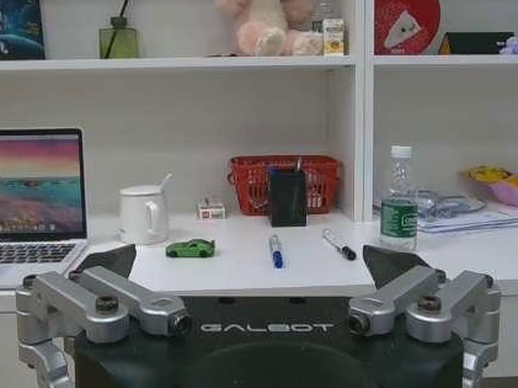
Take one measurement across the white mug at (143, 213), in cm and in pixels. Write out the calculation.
Real span ≈ 10.1 cm
Edge pixels: (143, 186), (143, 243)
Span in the image = 243 - 186 = 57 px
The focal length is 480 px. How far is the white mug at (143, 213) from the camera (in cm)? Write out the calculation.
Distance from the camera = focal length * real span / span in the image = 480 * 10.1 / 57 = 85.1 cm
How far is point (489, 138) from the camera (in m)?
1.233
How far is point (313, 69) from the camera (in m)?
1.129
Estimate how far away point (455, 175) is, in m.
1.240
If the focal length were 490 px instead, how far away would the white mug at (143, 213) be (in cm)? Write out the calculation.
Distance from the camera = focal length * real span / span in the image = 490 * 10.1 / 57 = 86.8 cm
